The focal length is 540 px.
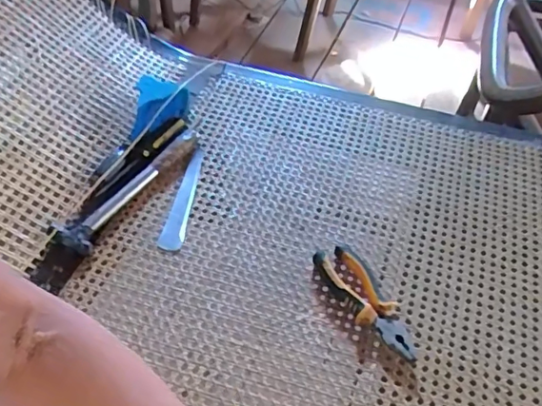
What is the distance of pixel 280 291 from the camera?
2.056 ft

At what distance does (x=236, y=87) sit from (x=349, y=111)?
0.614ft

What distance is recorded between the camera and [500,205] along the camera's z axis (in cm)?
72.6

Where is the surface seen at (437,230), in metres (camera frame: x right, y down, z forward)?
(0.216, 0.036, 0.692)

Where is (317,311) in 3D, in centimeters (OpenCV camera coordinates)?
(5.3, 12.2, 60.6)

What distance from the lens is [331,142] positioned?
81.5 centimetres

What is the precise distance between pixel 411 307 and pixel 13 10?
0.706m

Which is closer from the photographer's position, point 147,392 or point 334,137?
point 147,392

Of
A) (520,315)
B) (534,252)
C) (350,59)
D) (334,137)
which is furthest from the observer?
(350,59)

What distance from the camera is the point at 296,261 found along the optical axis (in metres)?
0.655

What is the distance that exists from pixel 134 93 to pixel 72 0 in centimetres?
20.9

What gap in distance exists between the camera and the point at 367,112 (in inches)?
33.63

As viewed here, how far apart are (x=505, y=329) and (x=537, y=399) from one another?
0.082m

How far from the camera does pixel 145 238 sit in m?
0.670

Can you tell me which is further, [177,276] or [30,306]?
[177,276]

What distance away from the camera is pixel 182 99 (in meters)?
0.803

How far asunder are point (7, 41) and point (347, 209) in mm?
540

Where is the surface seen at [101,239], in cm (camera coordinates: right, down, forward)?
(-20.3, 4.3, 66.2)

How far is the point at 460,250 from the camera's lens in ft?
2.196

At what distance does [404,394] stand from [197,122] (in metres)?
0.490

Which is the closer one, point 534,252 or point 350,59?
point 534,252

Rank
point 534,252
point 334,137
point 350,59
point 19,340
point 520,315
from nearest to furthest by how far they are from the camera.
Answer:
point 19,340, point 520,315, point 534,252, point 334,137, point 350,59

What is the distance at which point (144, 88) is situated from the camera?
795 mm
